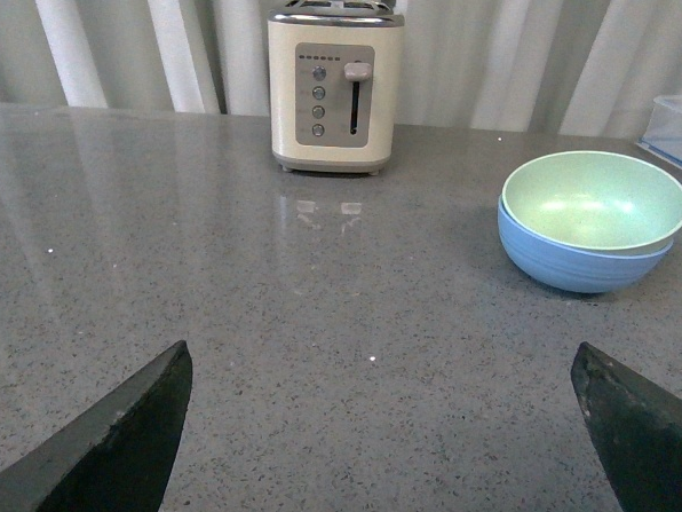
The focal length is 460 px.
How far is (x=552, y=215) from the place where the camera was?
16.87 inches

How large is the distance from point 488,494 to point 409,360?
97 mm

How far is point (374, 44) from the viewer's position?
487mm

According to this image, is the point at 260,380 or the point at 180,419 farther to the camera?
the point at 260,380

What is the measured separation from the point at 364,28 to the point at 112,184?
1.092ft

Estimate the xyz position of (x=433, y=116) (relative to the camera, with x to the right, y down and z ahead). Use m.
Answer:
(0.155, -0.236, 0.775)

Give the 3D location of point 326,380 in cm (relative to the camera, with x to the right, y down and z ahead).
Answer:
(-0.9, 7.9, 28.7)

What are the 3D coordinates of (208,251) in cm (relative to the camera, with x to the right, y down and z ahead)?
(-12.0, -0.4, 41.3)

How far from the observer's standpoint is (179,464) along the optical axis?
0.765ft

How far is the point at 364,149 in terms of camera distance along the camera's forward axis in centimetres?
55.0

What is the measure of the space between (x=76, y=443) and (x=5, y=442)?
0.232m

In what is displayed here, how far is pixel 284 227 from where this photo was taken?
457mm

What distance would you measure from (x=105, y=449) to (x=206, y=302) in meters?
0.290

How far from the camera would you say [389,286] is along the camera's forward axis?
1.241 feet

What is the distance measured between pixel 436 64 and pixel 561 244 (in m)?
0.495

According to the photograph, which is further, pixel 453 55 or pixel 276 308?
pixel 453 55

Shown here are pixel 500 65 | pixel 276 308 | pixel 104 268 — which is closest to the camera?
pixel 276 308

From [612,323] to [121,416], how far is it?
0.369 metres

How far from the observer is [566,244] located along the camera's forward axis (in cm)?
33.4

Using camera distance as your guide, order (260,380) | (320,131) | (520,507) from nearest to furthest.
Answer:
1. (520,507)
2. (260,380)
3. (320,131)

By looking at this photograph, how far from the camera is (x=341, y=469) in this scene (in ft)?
0.773

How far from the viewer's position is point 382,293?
37.0cm

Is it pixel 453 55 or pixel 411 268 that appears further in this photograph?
pixel 453 55
